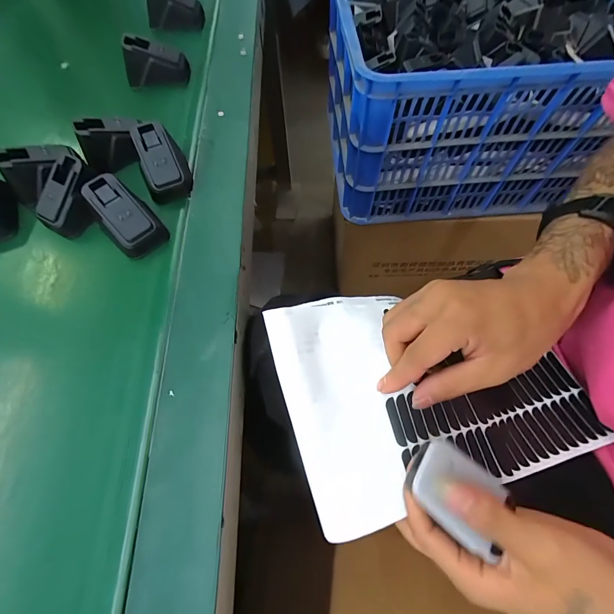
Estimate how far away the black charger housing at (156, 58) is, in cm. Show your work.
Endpoints: (123, 61), (188, 61)
Real size ≈ 7.4 cm
Apparent size = 188 - 123 = 65 px
Focal length ≈ 330 px
Distance = focal length * real size / apparent size = 330 * 7.4 / 65 = 37.6 cm
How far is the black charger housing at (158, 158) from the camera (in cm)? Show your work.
Endpoints: (148, 122), (176, 200)
Real size ≈ 7.9 cm
Apparent size = sqrt((176 - 148)^2 + (200 - 122)^2) = 83 px
Distance = focal length * real size / apparent size = 330 * 7.9 / 83 = 31.4 cm
